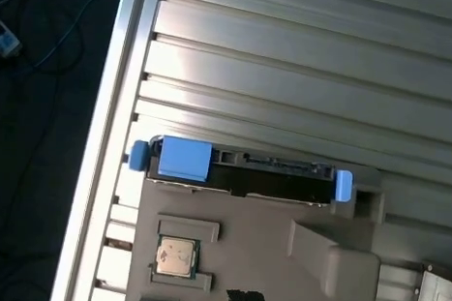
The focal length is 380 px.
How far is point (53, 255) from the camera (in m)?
1.15
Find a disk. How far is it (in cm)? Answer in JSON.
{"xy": [277, 169], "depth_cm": 20.7}
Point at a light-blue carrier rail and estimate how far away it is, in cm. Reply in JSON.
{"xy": [183, 160], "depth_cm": 20.1}
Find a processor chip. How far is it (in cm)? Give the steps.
Location: (177, 255)
Opposite edges: (156, 254), (195, 260)
Size in pixels = √((195 - 156)² + (260 - 254)²) = 39 px
Actual size ≈ 3.5 cm
Depth = focal length · actual size / size in pixels = 380 · 3.5 / 39 = 34.1 cm
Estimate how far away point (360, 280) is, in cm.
21.5
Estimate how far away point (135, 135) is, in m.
0.36
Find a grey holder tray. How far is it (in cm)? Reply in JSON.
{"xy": [257, 230], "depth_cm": 35.2}
